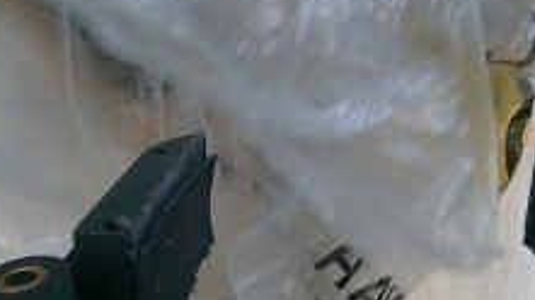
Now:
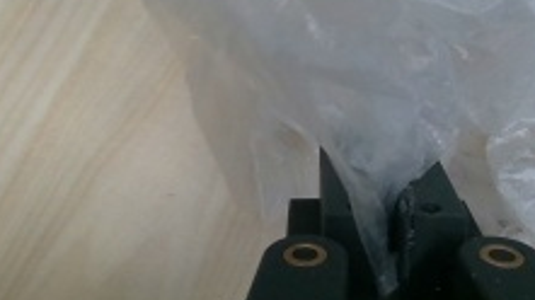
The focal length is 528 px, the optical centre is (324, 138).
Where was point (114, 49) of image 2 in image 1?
out of view
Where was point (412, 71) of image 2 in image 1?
hidden
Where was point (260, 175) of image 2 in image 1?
out of view
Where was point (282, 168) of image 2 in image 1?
out of view
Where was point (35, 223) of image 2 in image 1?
out of view
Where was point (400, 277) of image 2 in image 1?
on the gripper
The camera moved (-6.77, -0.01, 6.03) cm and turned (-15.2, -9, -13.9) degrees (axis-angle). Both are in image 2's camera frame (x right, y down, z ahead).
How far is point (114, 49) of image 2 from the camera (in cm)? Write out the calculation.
In image 1: out of view, so can't triangulate
Depth by eye ≈ 17.0 cm
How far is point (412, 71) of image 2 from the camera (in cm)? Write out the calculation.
In image 1: hidden, so can't triangulate
Depth by eye ≈ 11.3 cm
